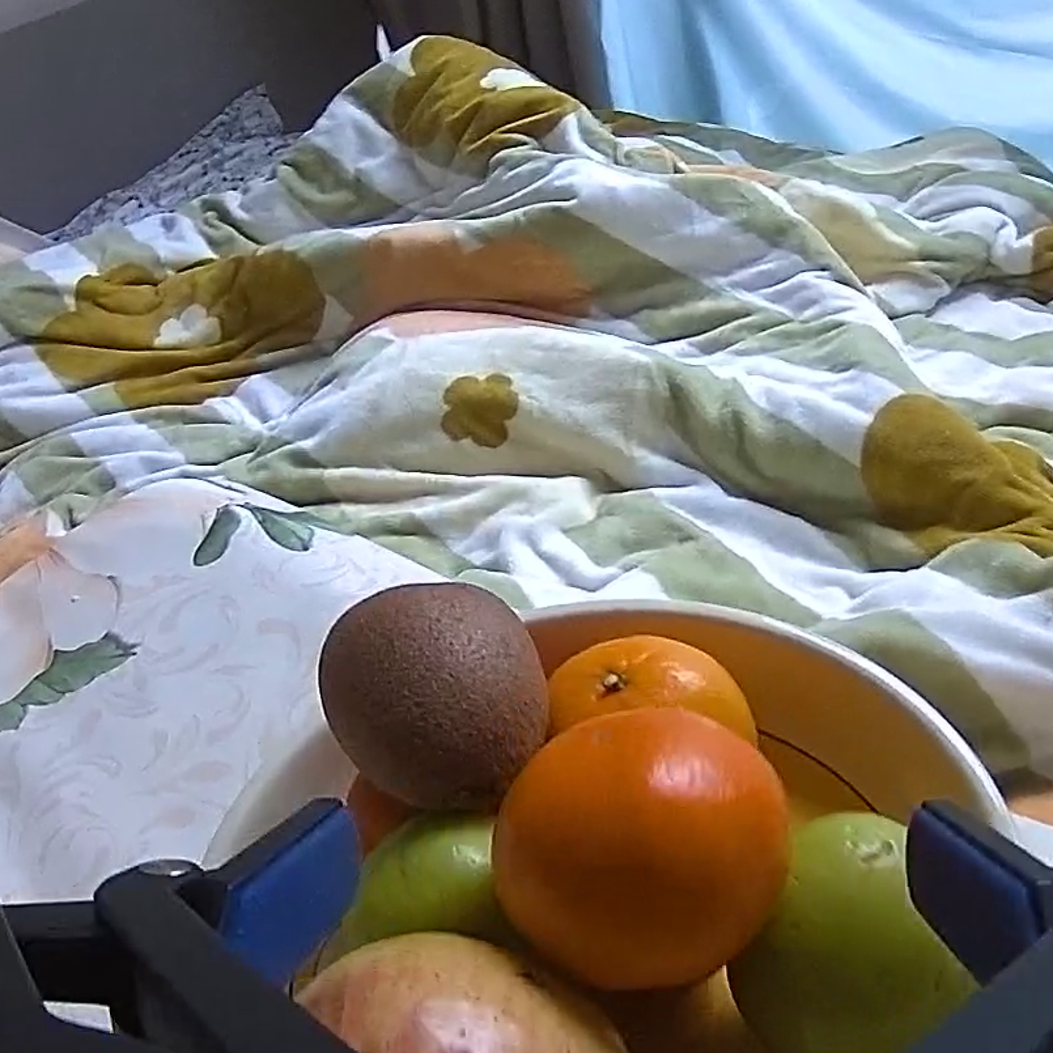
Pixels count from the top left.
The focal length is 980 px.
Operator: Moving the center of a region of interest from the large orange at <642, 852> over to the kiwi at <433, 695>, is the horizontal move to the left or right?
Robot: Left.
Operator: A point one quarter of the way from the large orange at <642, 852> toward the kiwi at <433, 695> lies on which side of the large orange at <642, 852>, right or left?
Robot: Left.
